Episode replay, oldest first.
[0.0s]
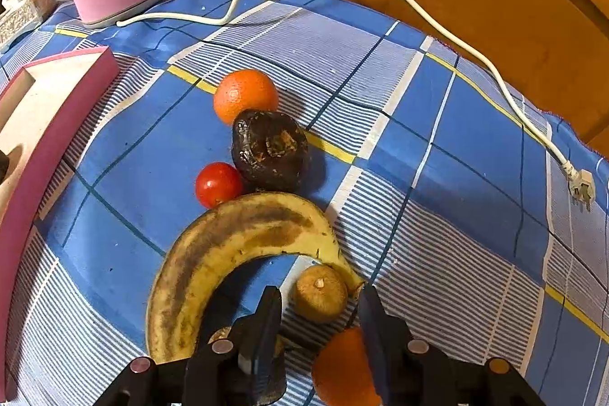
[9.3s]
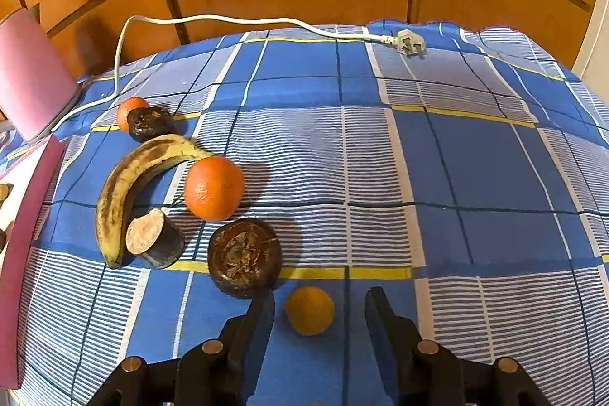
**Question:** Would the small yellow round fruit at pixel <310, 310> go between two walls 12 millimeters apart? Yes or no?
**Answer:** no

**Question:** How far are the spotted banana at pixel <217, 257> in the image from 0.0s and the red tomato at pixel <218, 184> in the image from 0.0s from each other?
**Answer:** Estimated: 38 millimeters.

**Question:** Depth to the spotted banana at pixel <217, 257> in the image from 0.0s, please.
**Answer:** It's roughly 117 millimeters from the lens.

